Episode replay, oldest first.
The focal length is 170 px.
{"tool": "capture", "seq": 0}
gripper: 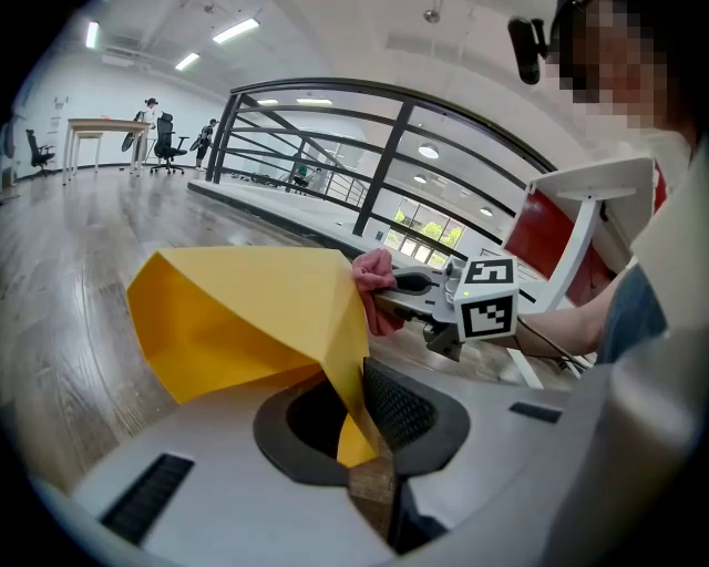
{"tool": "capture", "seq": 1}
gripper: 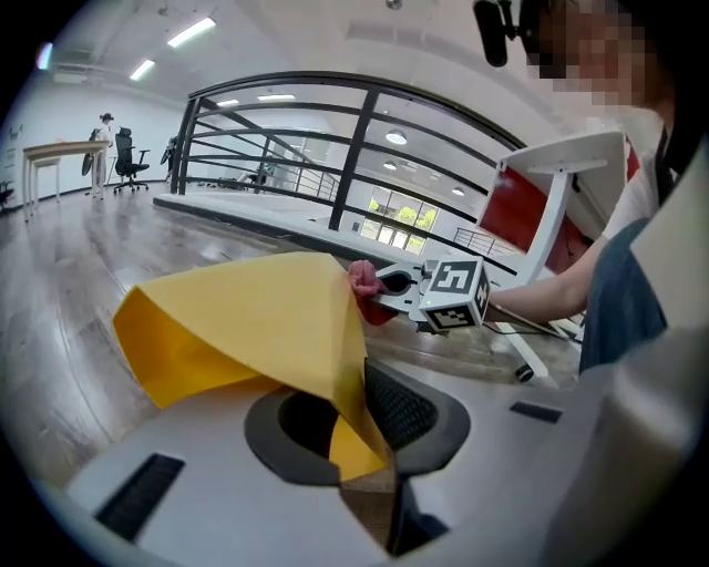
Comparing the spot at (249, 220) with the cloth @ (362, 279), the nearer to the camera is the cloth @ (362, 279).
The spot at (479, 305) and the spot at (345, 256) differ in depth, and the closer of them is the spot at (479, 305).
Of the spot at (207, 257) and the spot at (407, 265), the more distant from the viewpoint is the spot at (207, 257).
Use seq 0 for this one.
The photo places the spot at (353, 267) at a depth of 0.228m.
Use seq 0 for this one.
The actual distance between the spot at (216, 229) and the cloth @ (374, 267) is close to 0.770m.
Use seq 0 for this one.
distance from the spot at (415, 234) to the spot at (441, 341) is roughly 0.792m
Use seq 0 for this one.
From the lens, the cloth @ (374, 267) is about 0.220m away.
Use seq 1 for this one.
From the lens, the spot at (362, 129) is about 0.693m away.
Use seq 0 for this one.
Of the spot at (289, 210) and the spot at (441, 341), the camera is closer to the spot at (441, 341).
